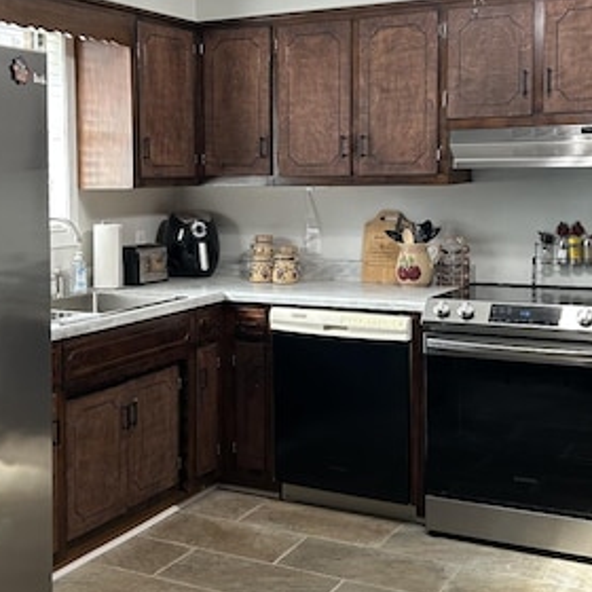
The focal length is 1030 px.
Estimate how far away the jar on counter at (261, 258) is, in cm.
484.0
